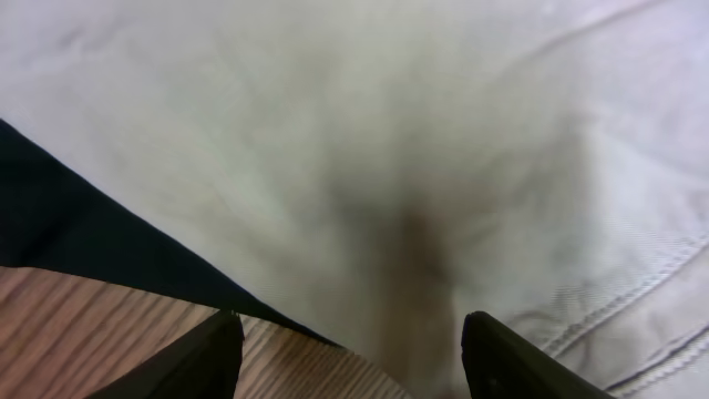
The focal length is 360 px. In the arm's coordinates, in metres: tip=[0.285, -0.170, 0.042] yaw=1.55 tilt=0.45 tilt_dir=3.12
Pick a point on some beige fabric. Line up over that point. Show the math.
Beige fabric: at (422, 160)
Spot straight below the gripper: (350, 286)
Error right in the image ~ 0.027 m
Error up in the image ~ 0.051 m
Image right, in the arm's axes = (cos(yaw), sin(yaw)) = (cos(1.55), sin(1.55)) = (0.021, 1.000)
Image up, in the arm's axes = (-sin(yaw), cos(yaw)) = (-1.000, 0.021)
Move = error right * image right + error up * image up = 0.027 * (0.021, 1.000) + 0.051 * (-1.000, 0.021) = (-0.050, 0.028) m
Goal = tip + move = (0.285, -0.170) + (-0.050, 0.028) = (0.235, -0.142) m
Length of the move = sqrt((-0.050)**2 + 0.028**2) = 0.057 m
Lined up to begin with (within 0.02 m)? 0.057 >= 0.02, so no
